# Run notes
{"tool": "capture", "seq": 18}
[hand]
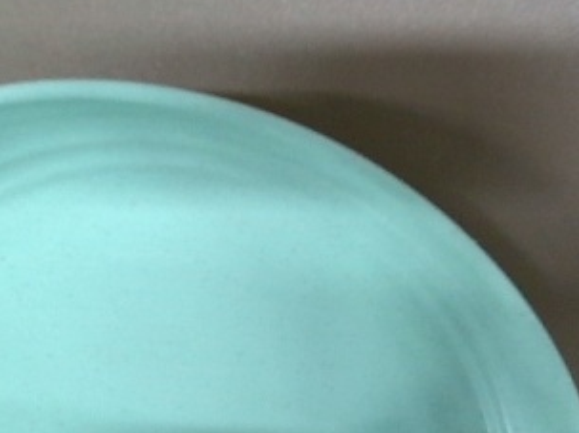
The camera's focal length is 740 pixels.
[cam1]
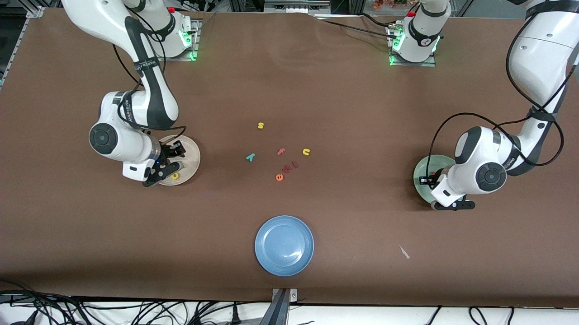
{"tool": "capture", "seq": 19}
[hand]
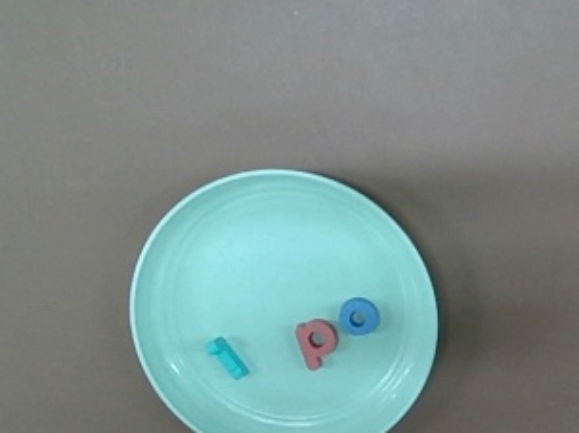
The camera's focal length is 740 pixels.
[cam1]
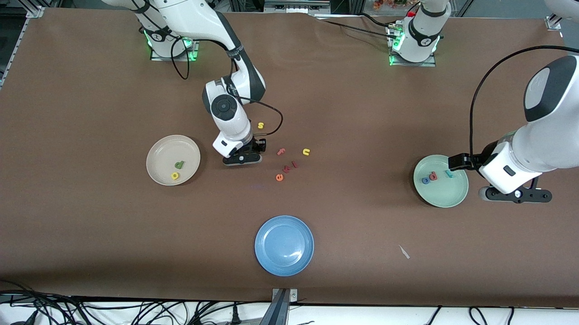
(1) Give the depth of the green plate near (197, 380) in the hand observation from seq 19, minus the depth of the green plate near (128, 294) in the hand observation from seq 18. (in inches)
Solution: 13.4 in.
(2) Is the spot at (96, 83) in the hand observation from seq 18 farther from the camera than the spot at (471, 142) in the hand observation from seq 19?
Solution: Nope.
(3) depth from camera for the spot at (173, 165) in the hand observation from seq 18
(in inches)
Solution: About 6.2 in.
